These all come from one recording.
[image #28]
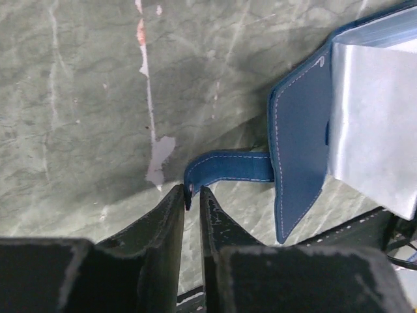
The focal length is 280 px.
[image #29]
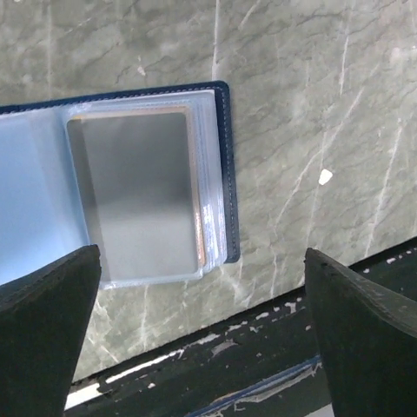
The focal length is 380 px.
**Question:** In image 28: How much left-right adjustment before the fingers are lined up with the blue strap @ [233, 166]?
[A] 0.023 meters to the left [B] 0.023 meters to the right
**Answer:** B

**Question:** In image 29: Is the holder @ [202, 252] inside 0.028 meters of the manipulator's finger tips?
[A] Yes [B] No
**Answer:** B

